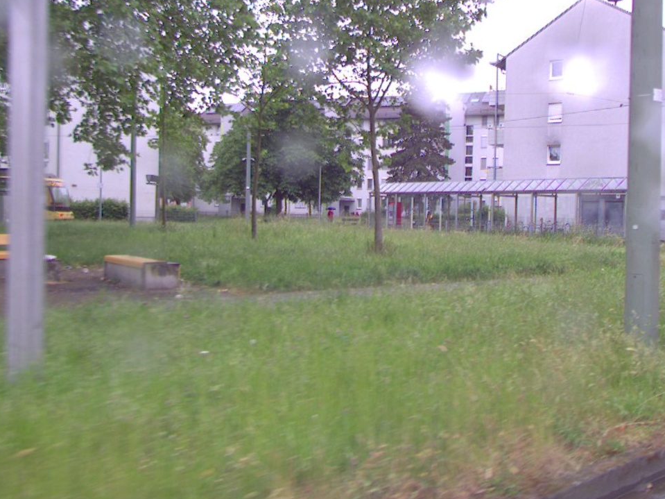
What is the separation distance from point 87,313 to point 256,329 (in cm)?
163

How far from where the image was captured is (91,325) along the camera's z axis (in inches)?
229

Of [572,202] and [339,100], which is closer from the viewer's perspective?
[339,100]

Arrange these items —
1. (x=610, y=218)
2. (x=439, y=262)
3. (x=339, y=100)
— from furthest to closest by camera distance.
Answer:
(x=610, y=218) → (x=339, y=100) → (x=439, y=262)

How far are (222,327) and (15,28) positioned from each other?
10.2 ft

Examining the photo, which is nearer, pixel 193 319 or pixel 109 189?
pixel 193 319

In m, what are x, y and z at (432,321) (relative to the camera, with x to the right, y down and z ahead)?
(0.96, 0.66, 6.57)

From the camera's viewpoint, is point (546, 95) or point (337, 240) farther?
point (546, 95)

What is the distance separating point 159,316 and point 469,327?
2969 mm

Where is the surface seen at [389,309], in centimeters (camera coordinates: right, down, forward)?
(67, 67, 807)

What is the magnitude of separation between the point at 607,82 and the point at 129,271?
37.3 metres

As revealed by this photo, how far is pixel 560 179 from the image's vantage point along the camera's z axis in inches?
1444

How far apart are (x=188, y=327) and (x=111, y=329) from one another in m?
0.76

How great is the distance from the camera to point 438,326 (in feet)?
22.1

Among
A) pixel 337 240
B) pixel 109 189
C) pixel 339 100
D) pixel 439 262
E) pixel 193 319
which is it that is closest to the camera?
pixel 193 319

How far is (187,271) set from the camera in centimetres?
1344

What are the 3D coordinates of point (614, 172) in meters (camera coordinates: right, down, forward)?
(17.18, -4.49, 41.06)

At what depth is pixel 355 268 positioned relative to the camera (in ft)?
47.0

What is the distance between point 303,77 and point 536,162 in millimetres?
30072

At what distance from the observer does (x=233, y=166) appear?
5037 cm

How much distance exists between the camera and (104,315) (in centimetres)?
613

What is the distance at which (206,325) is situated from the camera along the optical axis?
254 inches

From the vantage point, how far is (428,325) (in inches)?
261
